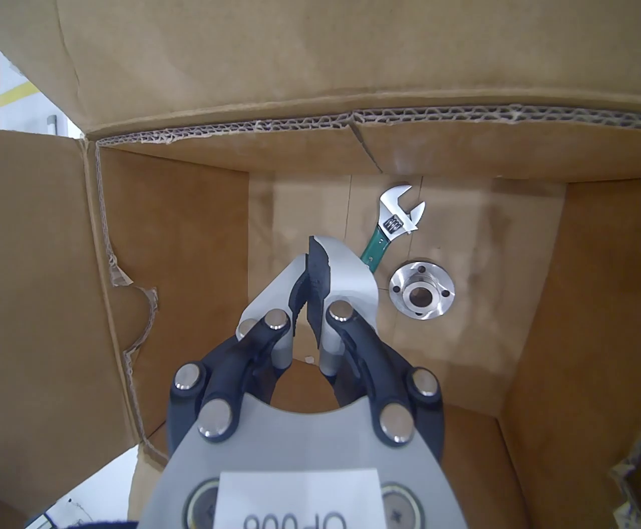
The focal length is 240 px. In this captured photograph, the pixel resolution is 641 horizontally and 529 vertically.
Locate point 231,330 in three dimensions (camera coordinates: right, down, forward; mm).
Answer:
(-89, 83, 278)

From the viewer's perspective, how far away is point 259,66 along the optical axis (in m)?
0.072

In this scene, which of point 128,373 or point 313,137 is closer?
point 313,137

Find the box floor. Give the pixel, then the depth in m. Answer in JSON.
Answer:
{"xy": [301, 211], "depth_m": 0.258}

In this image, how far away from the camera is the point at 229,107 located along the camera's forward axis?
8.6 centimetres

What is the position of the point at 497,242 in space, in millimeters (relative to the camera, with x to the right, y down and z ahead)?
(161, -13, 196)

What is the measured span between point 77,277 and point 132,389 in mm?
94

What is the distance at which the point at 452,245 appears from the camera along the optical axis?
8.25 inches

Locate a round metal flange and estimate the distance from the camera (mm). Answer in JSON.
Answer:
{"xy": [422, 292], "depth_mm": 215}

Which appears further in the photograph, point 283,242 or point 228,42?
point 283,242

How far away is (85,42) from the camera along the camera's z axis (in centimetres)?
7.5

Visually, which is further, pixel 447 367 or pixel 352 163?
pixel 447 367

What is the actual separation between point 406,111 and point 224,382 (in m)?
0.096

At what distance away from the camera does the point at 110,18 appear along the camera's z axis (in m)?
0.067

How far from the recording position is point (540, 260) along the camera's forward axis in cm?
18.6

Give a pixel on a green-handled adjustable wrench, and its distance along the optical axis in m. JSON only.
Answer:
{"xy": [392, 225], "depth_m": 0.220}

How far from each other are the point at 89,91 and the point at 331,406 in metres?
0.286

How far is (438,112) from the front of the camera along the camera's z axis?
69 millimetres

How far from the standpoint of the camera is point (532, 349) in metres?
0.190

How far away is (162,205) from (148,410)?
0.163 m
